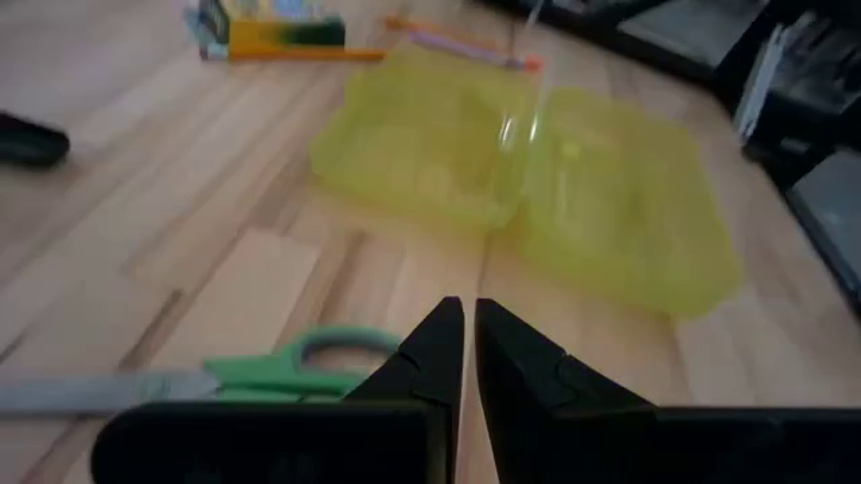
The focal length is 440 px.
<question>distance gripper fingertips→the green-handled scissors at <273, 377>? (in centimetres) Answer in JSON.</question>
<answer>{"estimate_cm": 11.4}</answer>
